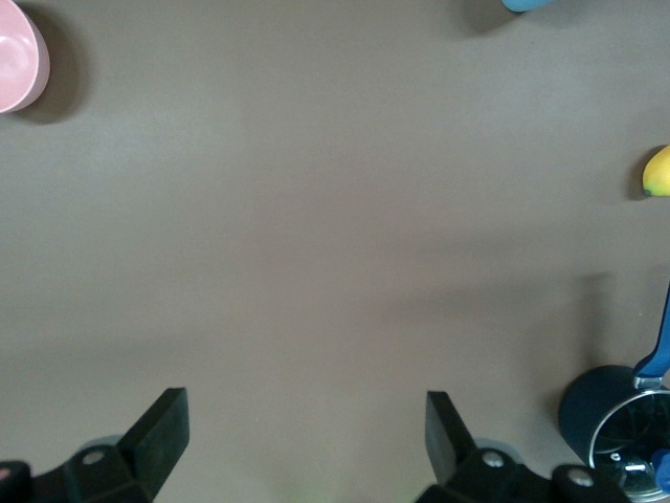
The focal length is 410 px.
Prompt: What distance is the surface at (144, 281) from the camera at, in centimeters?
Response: 54.6

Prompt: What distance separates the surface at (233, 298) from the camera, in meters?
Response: 0.555

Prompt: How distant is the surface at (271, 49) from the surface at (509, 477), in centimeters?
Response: 51.5

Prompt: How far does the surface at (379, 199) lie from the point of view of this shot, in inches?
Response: 21.2

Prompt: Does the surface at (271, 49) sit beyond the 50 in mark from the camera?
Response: No.

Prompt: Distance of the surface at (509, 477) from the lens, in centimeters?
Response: 9.8

